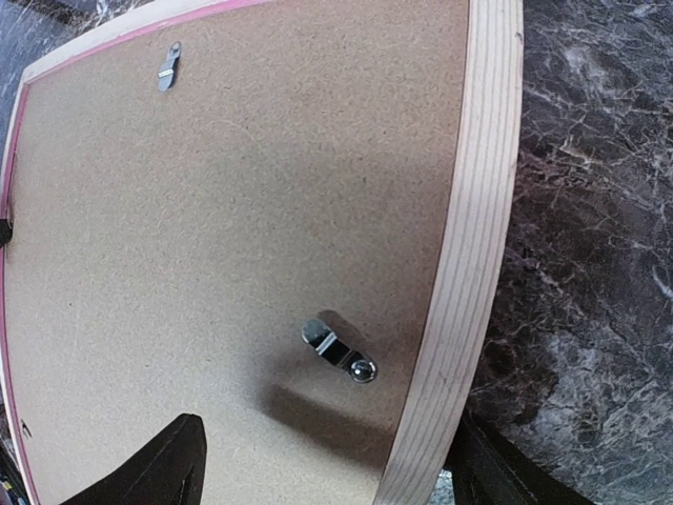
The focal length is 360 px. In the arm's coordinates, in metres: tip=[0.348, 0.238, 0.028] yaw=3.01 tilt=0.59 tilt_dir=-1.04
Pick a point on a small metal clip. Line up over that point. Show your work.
Small metal clip: at (319, 336)
Spot straight below the gripper: (345, 417)
Offset right in the image: about -0.009 m
Offset up in the image: about 0.027 m
Image right, in the arm's axes = (cos(yaw), sin(yaw)) = (cos(3.01), sin(3.01)) = (-0.991, 0.131)
Image up, in the arm's axes = (-sin(yaw), cos(yaw)) = (-0.131, -0.991)
Move = offset right * image right + offset up * image up = -0.009 * (-0.991, 0.131) + 0.027 * (-0.131, -0.991) = (0.005, -0.028) m
Goal = tip + move = (0.348, 0.238) + (0.005, -0.028) = (0.353, 0.210) m
Length of the move = sqrt(0.005^2 + (-0.028)^2) = 0.028 m
Lined up to begin with (within 0.02 m)? 0.028 >= 0.02, so no
